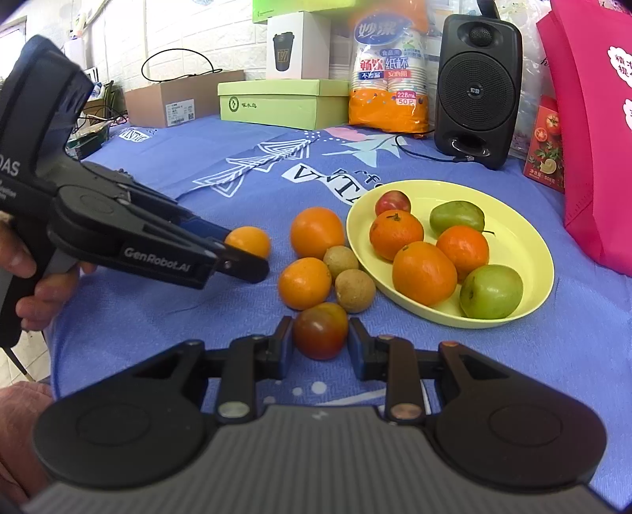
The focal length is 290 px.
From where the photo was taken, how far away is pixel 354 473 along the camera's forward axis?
40 mm

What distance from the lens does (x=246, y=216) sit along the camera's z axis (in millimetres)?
275

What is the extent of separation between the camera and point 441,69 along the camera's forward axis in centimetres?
35.9

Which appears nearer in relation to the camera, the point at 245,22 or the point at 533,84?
the point at 533,84

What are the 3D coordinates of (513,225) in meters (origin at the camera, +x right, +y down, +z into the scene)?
(0.197, -0.028, 0.251)

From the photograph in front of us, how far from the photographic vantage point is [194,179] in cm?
35.3

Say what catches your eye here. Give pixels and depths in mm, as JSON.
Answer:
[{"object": "yellow plate", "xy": [525, 237], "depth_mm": 235}, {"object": "dark red-brown fruit", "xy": [320, 330], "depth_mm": 128}]

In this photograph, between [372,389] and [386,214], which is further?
[386,214]

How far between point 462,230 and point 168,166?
41.0cm

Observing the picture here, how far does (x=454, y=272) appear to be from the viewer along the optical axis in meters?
0.18

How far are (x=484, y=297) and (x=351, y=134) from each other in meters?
0.39

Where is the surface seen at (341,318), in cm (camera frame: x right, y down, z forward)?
(1.1, 3.0, 13.4)

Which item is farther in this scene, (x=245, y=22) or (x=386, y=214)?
(x=245, y=22)

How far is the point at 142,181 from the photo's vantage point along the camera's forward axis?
14.38 inches

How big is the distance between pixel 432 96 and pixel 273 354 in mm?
546

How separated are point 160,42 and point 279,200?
115.4 centimetres

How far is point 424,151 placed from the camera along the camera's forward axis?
42.1 cm

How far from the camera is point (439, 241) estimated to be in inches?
8.12
